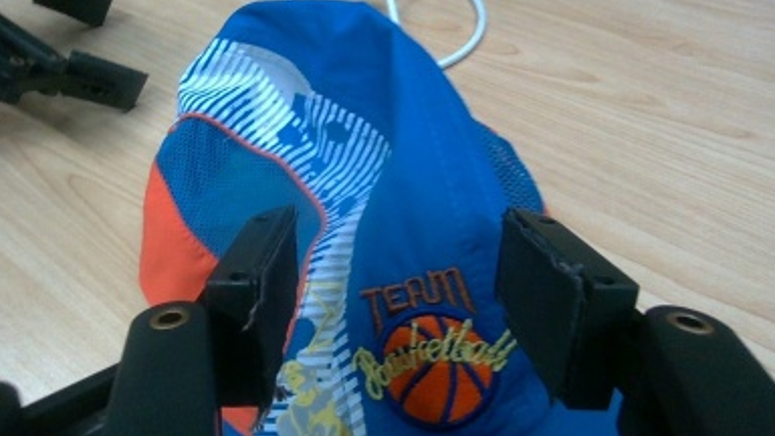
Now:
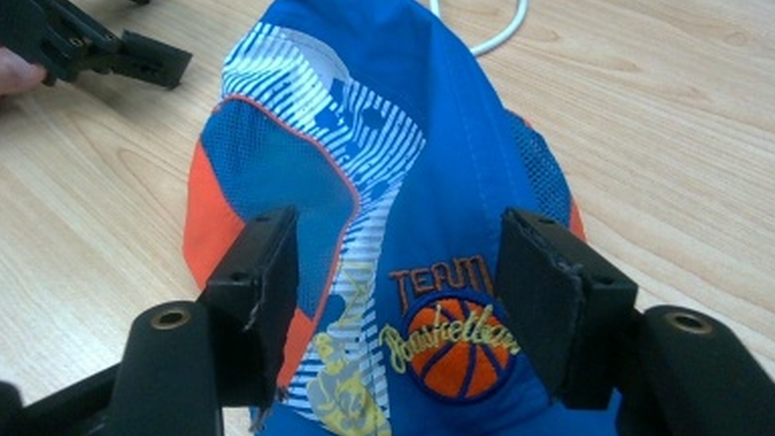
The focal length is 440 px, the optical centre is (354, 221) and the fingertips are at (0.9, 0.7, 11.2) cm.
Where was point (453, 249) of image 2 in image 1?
[426, 262]
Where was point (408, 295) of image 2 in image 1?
[382, 314]
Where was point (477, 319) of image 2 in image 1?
[456, 336]
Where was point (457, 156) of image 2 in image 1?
[426, 165]
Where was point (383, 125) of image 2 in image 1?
[348, 139]
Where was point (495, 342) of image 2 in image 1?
[476, 359]
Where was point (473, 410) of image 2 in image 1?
out of view
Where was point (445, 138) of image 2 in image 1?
[412, 148]
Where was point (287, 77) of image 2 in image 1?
[247, 94]
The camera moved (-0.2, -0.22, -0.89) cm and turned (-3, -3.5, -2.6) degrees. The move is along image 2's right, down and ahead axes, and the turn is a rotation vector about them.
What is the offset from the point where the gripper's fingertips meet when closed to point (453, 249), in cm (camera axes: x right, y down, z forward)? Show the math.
Match in image 1: (426, 262)
Lens distortion: small
With the camera's turn undone = (426, 262) rotated by (3, 3.5, 2.6) degrees = (452, 243)
Shift in y = 243 - 249 = -6 px, too small to triangulate
Estimated depth ~ 12.9 cm
Right of the camera = (x - centre x) * depth / focal length = (453 - 354) * 12.9 / 440 = 2.9 cm
Down from the camera = (y - centre y) * depth / focal length = (249 - 221) * 12.9 / 440 = 0.8 cm
From the fingertips = (right, down, depth) - fingertips = (2.9, 0.8, 12.9) - (0.9, 0.7, 11.2) = (2.0, 0.1, 1.7) cm
Between the fingers? no
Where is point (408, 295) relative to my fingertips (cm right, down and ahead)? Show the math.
Match in image 1: (382, 314)
Lens distortion: small
With the camera's turn undone = (382, 314) rotated by (3, 3.5, 2.6) degrees = (405, 292)
Shift in x = 405 - 408 = -3 px, too small to triangulate
Estimated depth ~ 13.5 cm
Right of the camera = (x - centre x) * depth / focal length = (408 - 354) * 13.5 / 440 = 1.7 cm
Down from the camera = (y - centre y) * depth / focal length = (295 - 221) * 13.5 / 440 = 2.3 cm
From the fingertips = (right, down, depth) - fingertips = (1.7, 2.3, 13.5) - (0.9, 0.7, 11.2) = (0.8, 1.6, 2.3) cm
Between the fingers? no
